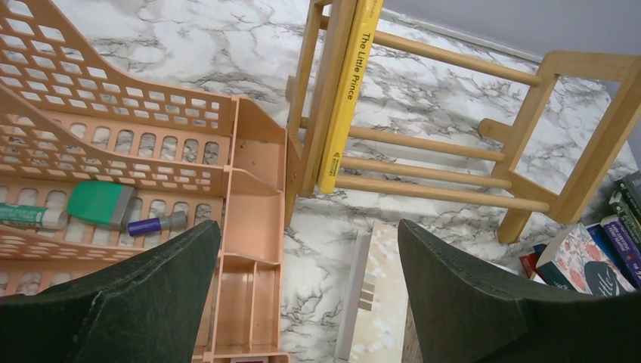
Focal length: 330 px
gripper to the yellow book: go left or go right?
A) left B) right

B) right

